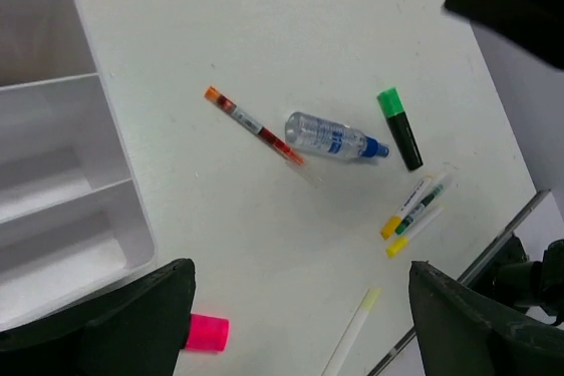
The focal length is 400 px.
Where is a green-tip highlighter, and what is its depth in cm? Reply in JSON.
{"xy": [391, 105], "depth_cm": 48.5}
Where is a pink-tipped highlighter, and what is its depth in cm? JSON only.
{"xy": [208, 330], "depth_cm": 30.3}
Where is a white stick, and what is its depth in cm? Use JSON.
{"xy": [342, 350], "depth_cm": 39.3}
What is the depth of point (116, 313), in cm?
9.3
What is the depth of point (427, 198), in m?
0.513
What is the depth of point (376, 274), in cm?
44.2
